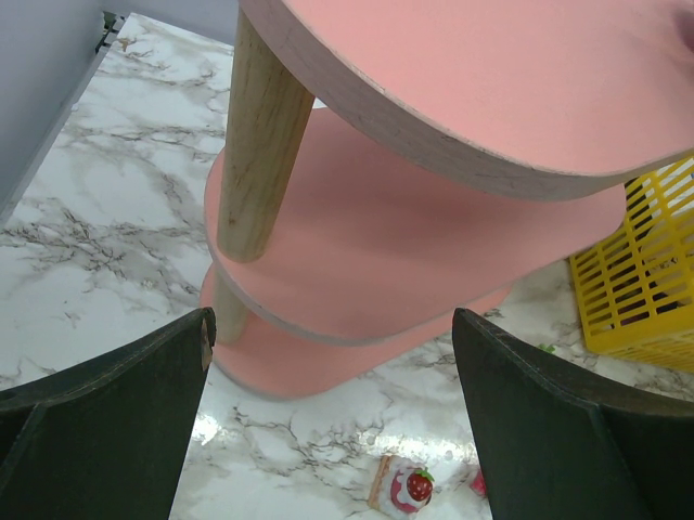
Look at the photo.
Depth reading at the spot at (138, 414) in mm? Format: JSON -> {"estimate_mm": 97}
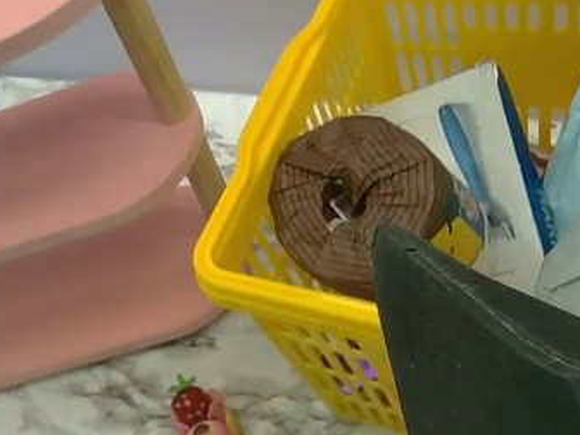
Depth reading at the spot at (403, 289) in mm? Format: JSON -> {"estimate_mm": 130}
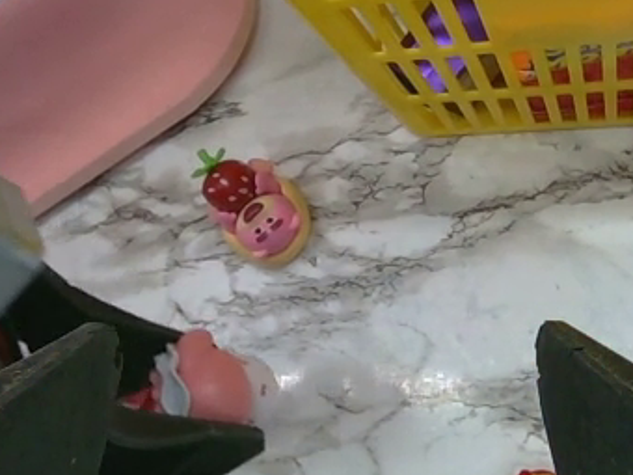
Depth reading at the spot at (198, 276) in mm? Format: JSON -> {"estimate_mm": 464}
